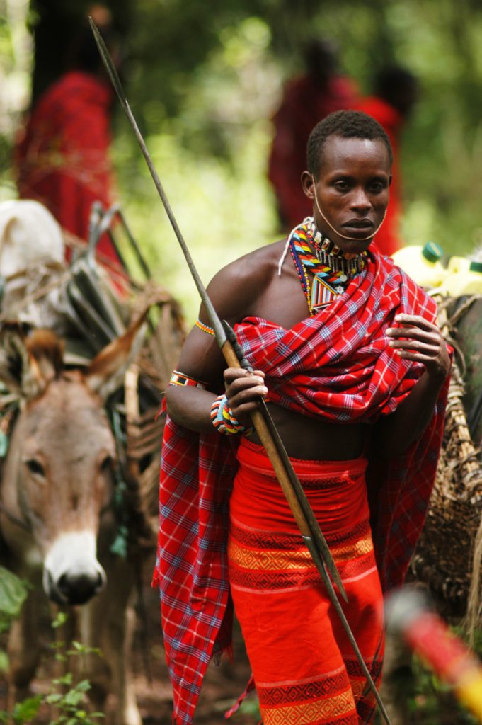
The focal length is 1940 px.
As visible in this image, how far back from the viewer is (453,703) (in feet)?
27.2

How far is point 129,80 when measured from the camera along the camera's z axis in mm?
17516

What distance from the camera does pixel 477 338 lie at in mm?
6547

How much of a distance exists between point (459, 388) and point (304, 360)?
1.63 meters

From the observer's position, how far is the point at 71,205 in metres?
14.1

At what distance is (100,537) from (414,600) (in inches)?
176

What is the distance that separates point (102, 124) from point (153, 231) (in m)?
9.01

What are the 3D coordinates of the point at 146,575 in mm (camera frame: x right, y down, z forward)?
(-541, 1218, 11062)

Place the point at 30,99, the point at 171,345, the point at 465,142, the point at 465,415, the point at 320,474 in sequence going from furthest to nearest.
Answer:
1. the point at 465,142
2. the point at 30,99
3. the point at 171,345
4. the point at 465,415
5. the point at 320,474

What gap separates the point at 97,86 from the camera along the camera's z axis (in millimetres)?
14336

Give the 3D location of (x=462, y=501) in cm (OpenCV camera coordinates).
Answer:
(69, 43, 602)

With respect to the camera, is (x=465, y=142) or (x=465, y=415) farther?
(x=465, y=142)

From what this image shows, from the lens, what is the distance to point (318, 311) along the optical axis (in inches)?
200

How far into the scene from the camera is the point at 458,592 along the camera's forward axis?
6.47 meters

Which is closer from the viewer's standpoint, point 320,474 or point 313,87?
point 320,474

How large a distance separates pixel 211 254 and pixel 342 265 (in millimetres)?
18924

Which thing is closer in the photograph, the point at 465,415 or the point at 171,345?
the point at 465,415

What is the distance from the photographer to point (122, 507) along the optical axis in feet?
25.5

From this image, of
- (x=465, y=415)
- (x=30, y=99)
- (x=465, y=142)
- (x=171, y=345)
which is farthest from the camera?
(x=465, y=142)

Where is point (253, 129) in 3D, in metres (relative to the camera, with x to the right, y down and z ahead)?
(0.17, -3.34, 27.73)

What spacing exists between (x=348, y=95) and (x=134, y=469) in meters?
9.94

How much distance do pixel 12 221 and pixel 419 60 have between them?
16.7 m

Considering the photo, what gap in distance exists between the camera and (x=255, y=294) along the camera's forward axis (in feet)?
16.8
